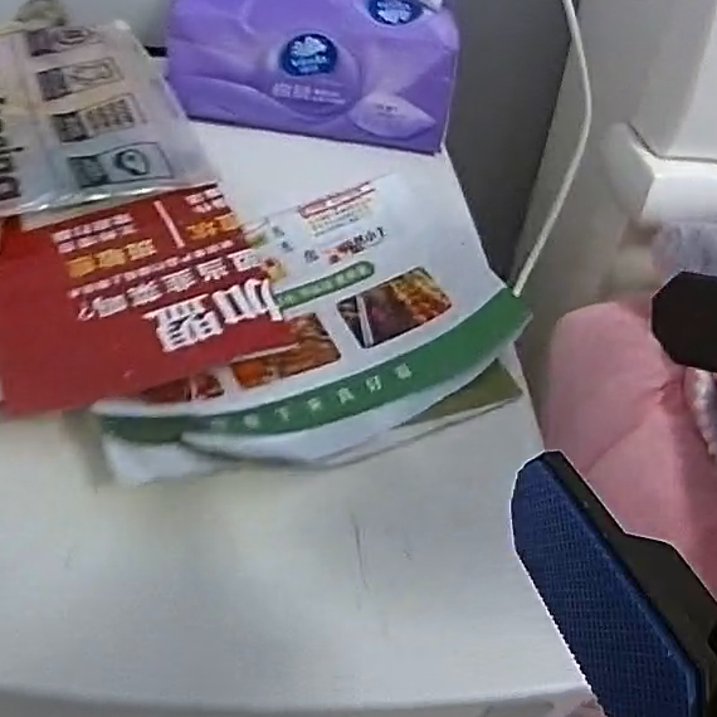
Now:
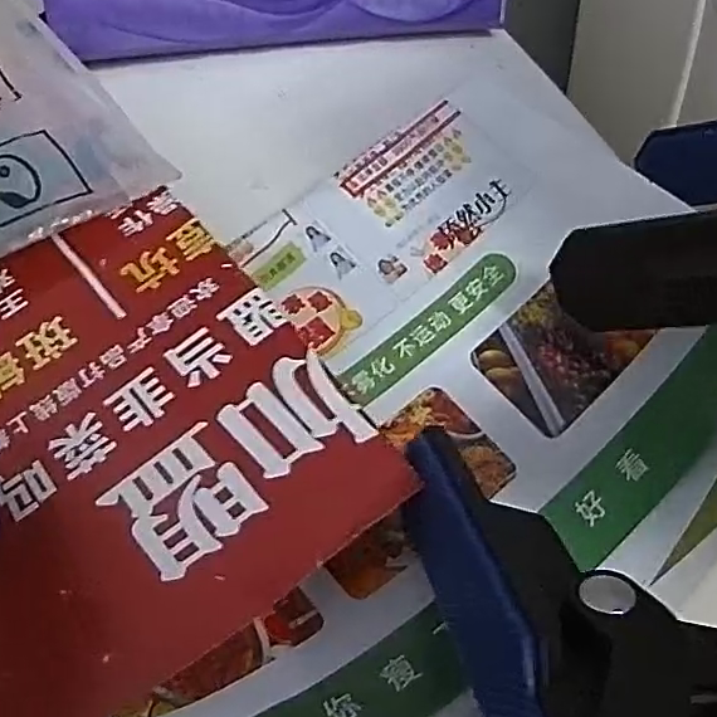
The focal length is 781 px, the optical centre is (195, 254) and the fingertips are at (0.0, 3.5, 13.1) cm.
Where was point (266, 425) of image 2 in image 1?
[234, 302]
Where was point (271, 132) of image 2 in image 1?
[277, 177]
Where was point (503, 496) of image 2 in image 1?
[330, 366]
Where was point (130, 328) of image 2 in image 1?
[183, 252]
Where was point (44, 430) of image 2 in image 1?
[128, 283]
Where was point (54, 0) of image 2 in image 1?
[175, 73]
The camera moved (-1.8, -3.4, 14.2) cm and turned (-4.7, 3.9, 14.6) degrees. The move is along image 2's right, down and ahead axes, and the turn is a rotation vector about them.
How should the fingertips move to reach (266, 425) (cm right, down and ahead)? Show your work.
Same point in image 1: (234, 302)
Lens distortion: small
Without the rotation = (234, 302) rotated by (4.7, -3.9, -14.6) degrees = (184, 234)
Parallax in y = 234 − 425 = -191 px
Pixels from centre = 234 − 254 = -20 px
Depth = (focal length × move down − pixels from centre × move ahead) / parallax = (781 × (-3.4) − (-20) × 14.2) / (-191) = (-2655.4 − (-284)) / (-191) = -2371.4 / (-191) = 12.4 cm
Right of the camera = (x − centre x) × depth / focal length = (266 − 195) × 12.4 / 781 = 1.1 cm
Down from the camera = (y − centre y) × depth / focal length = (425 − 254) × 12.4 / 781 = 2.7 cm
From the fingertips = (right, down, depth) − fingertips = (1.1, 2.7, 12.4) − (0.0, 3.5, 13.1) = (1.1, -0.8, -0.7) cm
Between the fingers? yes
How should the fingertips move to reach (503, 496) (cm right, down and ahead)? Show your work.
Same point in image 1: (330, 366)
Lens distortion: too large to triangulate
Estimated depth ≈ 11.8 cm
Right of the camera ≈ 5.1 cm
Down from the camera ≈ 4.0 cm
From the fingertips = (right, down, depth) − fingertips = (5.1, 4.0, 11.8) − (0.0, 3.5, 13.1) = (5.1, 0.5, -1.3) cm
Between the fingers? no
